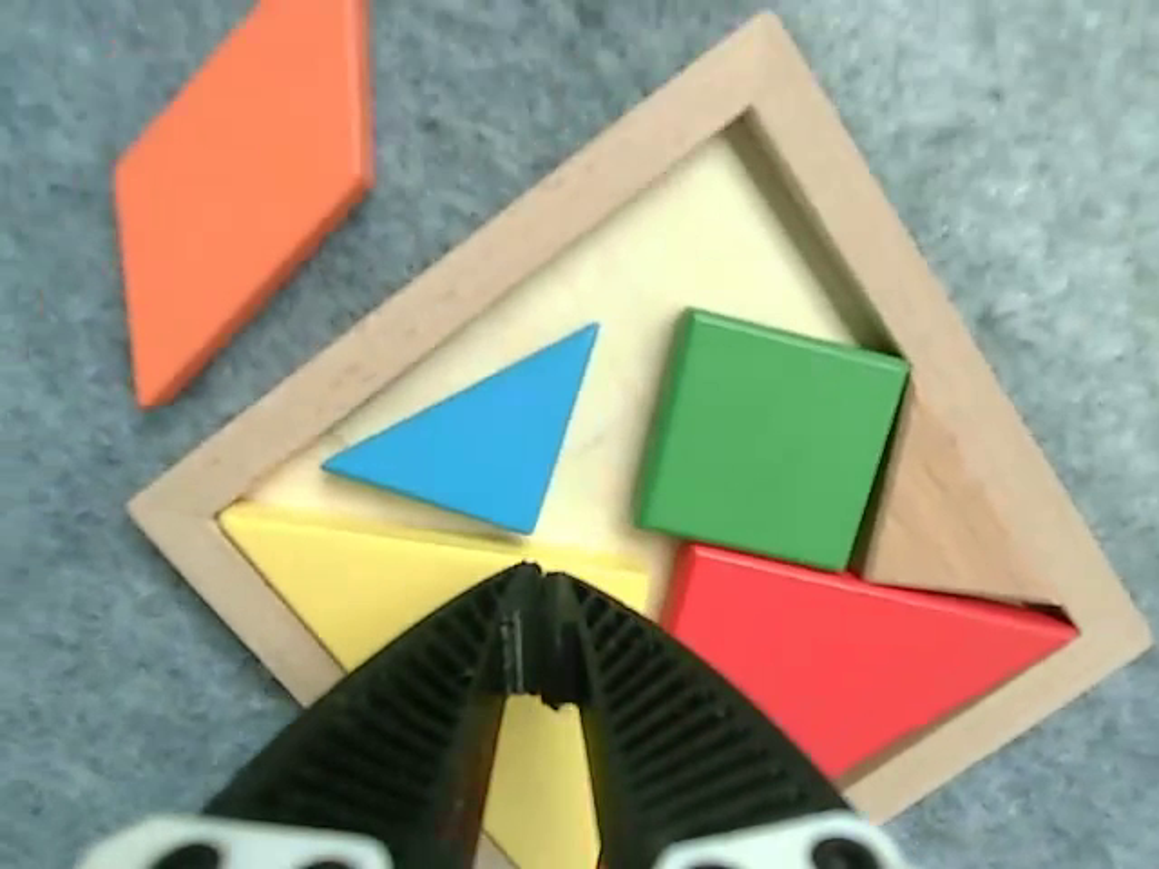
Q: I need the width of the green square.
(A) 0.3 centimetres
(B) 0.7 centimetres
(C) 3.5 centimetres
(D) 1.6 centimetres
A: C
